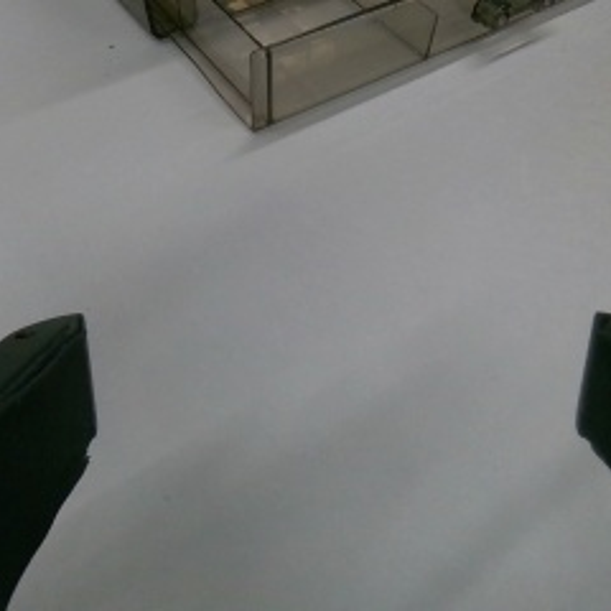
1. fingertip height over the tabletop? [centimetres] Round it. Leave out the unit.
3
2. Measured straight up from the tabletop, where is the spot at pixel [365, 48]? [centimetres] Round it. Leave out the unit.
2
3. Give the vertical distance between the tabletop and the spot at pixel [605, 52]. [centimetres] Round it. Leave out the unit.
0
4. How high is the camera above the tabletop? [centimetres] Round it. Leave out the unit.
13
